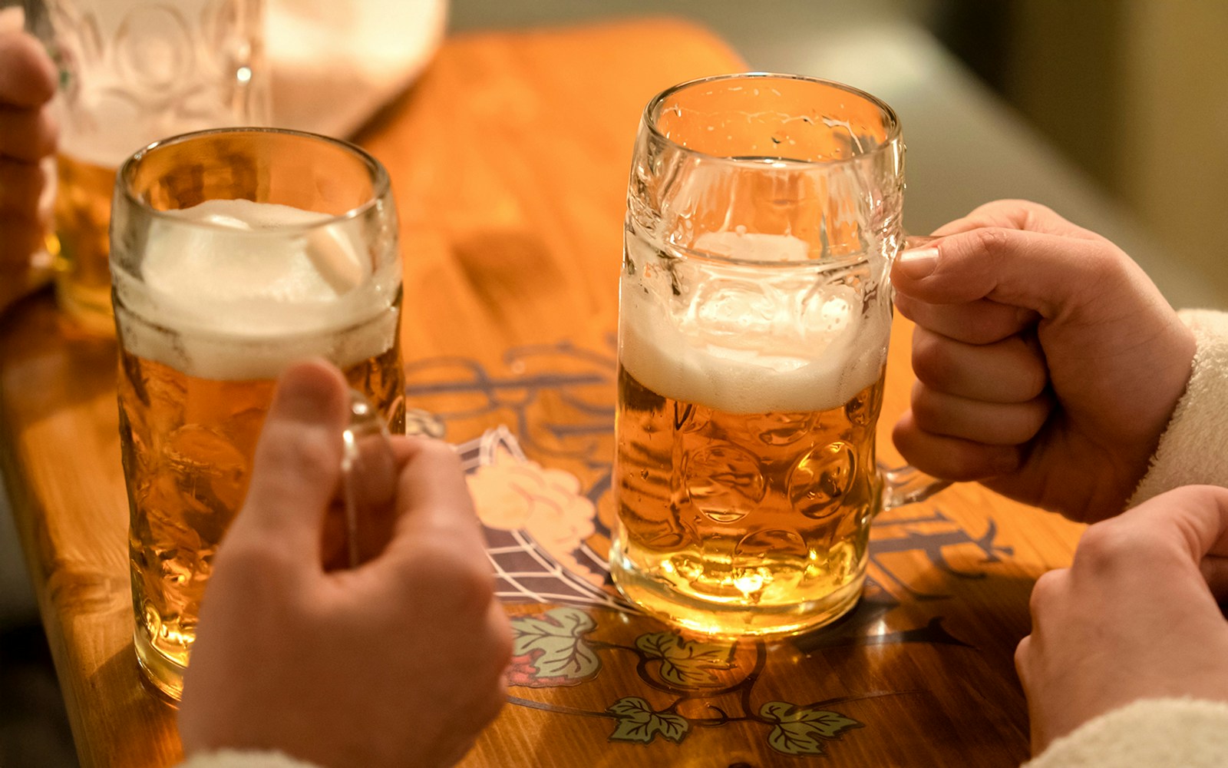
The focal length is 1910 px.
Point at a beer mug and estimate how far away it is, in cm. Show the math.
Pixel: (233, 329)
Opposite edges: (140, 663), (298, 133)
Span in pixels = √((298 − 140)² + (663 − 133)²) = 553 px
Physical span ≈ 18.5 cm
Depth = focal length × physical span ÷ span in pixels = 1910 × 18.5 ÷ 553 = 63.9 cm
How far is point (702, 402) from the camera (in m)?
0.704
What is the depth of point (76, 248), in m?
0.925
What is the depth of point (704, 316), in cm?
70.5
